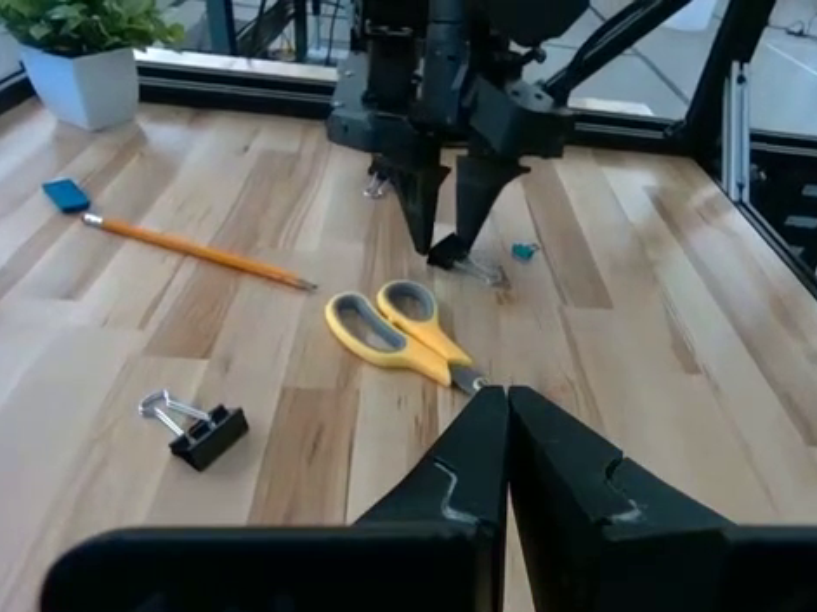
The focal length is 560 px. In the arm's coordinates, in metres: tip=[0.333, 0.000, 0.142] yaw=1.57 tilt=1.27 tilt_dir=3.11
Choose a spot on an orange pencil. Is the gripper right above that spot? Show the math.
Orange pencil: at (117, 226)
Where the gripper would land: below the image
Error right in the image ≈ -0.247 m
Error up in the image ≈ 0.282 m
Image right, in the arm's axes = (cos(yaw), sin(yaw)) = (cos(1.57), sin(1.57)) = (0.001, 1.000)
Image up, in the arm's axes = (-sin(yaw), cos(yaw)) = (-1.000, 0.001)
Move = error right × image right + error up × image up = -0.247 × (0.001, 1.000) + 0.282 × (-1.000, 0.001) = (-0.282, -0.247) m
New position = tip + move = (0.333, 0.000) + (-0.282, -0.247) = (0.051, -0.247) m
Distance to move = √((-0.282)² + (-0.247)²) = 0.375 m
Lined up (within 0.02 m)? 0.375 ≥ 0.02, so no
